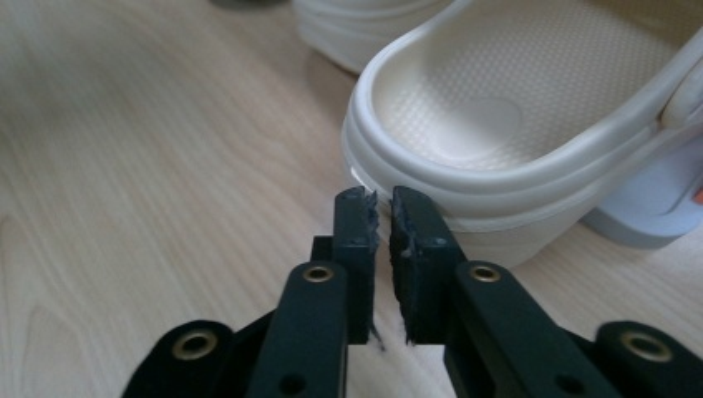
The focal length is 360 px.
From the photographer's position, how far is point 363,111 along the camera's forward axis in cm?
9.5

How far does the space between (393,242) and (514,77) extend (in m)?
0.093

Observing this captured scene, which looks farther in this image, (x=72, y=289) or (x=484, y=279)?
(x=72, y=289)

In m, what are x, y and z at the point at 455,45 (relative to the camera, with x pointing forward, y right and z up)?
(0.134, 0.039, 0.057)

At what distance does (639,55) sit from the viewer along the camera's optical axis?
119 millimetres

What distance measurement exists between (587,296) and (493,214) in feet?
0.295

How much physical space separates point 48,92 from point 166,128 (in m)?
0.094

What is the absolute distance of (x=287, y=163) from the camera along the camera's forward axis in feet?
0.609

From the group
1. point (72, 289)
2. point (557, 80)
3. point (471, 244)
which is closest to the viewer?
point (471, 244)

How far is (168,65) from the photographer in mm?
233

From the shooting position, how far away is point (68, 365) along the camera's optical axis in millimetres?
141

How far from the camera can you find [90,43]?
251 mm

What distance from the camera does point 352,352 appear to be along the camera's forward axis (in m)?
0.137

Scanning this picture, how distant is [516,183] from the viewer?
0.264 feet

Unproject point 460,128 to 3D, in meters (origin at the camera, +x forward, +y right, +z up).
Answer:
(0.133, 0.040, 0.026)

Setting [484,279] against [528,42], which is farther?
[528,42]

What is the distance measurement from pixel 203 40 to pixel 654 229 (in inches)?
10.69
